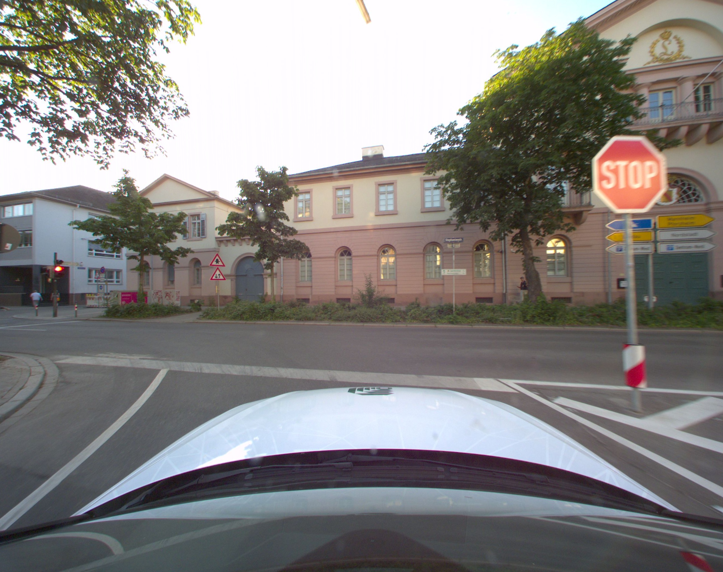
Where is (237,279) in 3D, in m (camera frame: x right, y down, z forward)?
(-10.41, -0.34, 21.77)

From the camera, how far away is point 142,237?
16129 mm

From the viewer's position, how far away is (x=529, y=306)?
11.3 meters

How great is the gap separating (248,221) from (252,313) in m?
4.64

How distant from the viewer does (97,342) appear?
25.5 feet

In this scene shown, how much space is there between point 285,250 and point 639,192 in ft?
38.7

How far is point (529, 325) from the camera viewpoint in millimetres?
10155

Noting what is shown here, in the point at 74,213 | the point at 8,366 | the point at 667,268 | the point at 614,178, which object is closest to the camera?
the point at 614,178

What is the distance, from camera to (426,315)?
12.3 metres

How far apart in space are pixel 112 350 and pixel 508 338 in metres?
10.3

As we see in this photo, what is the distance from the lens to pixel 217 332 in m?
9.27

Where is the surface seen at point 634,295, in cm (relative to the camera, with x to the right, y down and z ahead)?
(1480, 58, 1494)

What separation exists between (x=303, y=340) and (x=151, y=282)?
22604 mm

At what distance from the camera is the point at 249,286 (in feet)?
70.7

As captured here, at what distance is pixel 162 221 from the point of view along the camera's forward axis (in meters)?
17.6

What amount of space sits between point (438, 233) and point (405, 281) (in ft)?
12.4

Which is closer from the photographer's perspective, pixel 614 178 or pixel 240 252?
pixel 614 178

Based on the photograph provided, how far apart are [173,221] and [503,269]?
20.5 metres

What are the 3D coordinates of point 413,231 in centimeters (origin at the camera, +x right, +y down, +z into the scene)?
(314, -347, 1794)

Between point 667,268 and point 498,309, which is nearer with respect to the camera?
point 498,309

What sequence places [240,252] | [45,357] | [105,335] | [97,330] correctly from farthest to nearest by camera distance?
1. [240,252]
2. [97,330]
3. [105,335]
4. [45,357]

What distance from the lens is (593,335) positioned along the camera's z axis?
313 inches

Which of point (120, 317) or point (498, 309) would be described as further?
point (120, 317)
